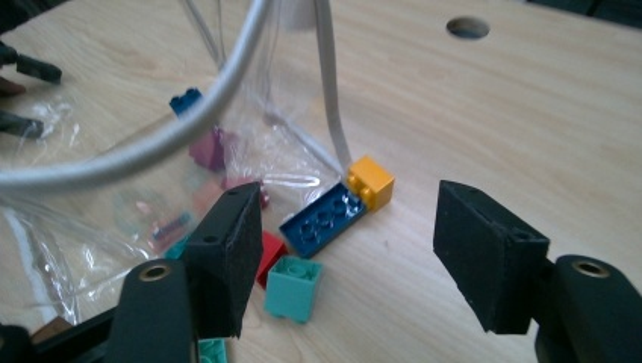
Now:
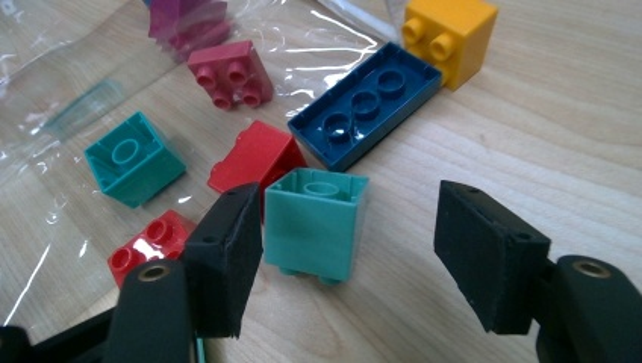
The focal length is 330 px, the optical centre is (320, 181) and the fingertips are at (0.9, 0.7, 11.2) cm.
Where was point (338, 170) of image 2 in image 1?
[306, 258]
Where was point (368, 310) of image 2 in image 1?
[318, 339]
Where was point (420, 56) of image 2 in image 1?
[355, 193]
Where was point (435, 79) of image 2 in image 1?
[362, 209]
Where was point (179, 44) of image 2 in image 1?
[218, 170]
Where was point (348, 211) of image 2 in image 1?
[310, 286]
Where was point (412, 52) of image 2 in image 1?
[351, 190]
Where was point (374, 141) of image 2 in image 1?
[327, 240]
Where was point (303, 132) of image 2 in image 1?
[288, 233]
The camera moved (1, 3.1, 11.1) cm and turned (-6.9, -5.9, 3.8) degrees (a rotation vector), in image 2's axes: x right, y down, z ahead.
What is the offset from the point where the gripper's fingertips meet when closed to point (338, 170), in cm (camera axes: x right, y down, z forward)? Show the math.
Match in image 1: (306, 258)
Lens distortion: small
Corrected for the turn = (306, 258) rotated by (6.9, 5.9, -3.8) degrees = (344, 217)
Parallax in y = 217 - 170 = 47 px
Pixels from centre = 217 - 181 = 36 px
Depth = (focal length * move down - pixels from centre * move ahead) / parallax = (330 * 3.1 - 36 * 11.1) / 47 = (1023 - 399.6) / 47 = 623.4 / 47 = 13.3 cm
Right of the camera = (x - centre x) * depth / focal length = (338 - 320) * 13.3 / 330 = 0.7 cm
Down from the camera = (y - centre y) * depth / focal length = (170 - 181) * 13.3 / 330 = -0.4 cm
From the fingertips = (right, down, depth) - fingertips = (0.7, -0.4, 13.3) - (0.9, 0.7, 11.2) = (-0.2, -1.1, 2.1) cm
Between the fingers? no
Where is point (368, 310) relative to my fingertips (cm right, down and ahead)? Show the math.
Match in image 1: (318, 339)
Lens distortion: small
Corrected for the turn = (318, 339) rotated by (6.9, 5.9, -3.8) degrees = (360, 292)
Parallax in y = 292 - 310 = -18 px
Pixels from centre = 292 - 181 = 111 px
Depth = (focal length * move down - pixels from centre * move ahead) / parallax = (330 * 3.1 - 111 * 11.1) / (-18) = (1023 - 1232.1) / (-18) = -209.1 / (-18) = 11.6 cm
Right of the camera = (x - centre x) * depth / focal length = (368 - 320) * 11.6 / 330 = 1.7 cm
Down from the camera = (y - centre y) * depth / focal length = (310 - 181) * 11.6 / 330 = 4.5 cm
From the fingertips = (right, down, depth) - fingertips = (1.7, 4.5, 11.6) - (0.9, 0.7, 11.2) = (0.8, 3.8, 0.4) cm
Between the fingers? no
